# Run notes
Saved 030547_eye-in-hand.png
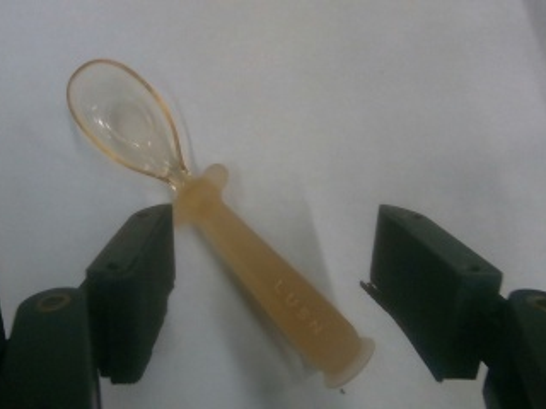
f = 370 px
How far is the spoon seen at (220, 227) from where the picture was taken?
Roughly 12.7 cm.
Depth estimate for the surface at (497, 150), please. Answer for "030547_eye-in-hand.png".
It's 15.4 cm away.
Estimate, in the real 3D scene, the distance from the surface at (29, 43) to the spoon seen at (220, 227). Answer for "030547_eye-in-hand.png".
About 10.0 cm.
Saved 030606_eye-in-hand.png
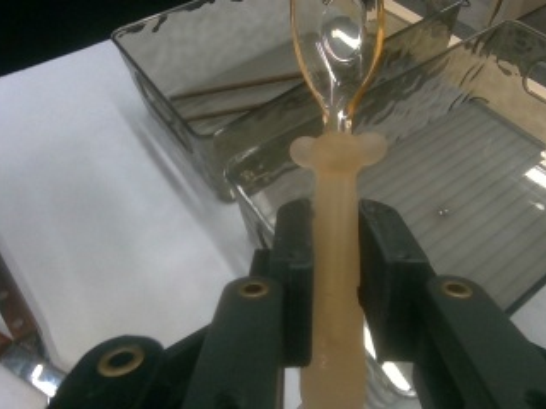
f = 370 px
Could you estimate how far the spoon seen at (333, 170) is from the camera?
Roughly 8.9 cm from the viewpoint.
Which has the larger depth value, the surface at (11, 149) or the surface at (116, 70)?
My answer is the surface at (116, 70).
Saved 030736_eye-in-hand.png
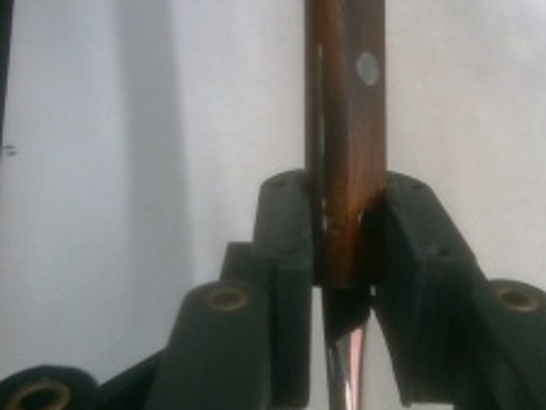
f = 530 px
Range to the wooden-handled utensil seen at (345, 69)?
That's 7.8 cm.
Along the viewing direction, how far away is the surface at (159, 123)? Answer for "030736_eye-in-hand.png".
The surface at (159, 123) sits about 15.2 cm away.
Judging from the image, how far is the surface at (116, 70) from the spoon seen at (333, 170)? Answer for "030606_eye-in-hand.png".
About 39.2 cm, straight-line.
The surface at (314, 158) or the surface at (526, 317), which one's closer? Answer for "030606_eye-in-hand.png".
Looks like the surface at (314, 158).
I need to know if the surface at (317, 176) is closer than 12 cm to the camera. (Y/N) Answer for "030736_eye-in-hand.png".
Y
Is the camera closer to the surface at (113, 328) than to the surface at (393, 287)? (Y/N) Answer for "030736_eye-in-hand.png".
N
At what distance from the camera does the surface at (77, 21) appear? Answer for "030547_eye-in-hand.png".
About 13.4 cm from the camera.
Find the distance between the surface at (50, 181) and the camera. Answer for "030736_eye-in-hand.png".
13.7 cm.
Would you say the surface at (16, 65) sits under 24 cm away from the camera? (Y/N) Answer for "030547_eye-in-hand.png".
Y
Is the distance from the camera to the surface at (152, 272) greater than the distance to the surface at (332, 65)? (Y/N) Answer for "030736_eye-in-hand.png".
Y
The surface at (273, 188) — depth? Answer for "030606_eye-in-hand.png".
25.9 cm.
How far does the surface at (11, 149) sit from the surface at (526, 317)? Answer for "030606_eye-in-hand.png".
roughly 43.8 cm
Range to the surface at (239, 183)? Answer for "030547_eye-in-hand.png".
Depth: 13.6 cm.
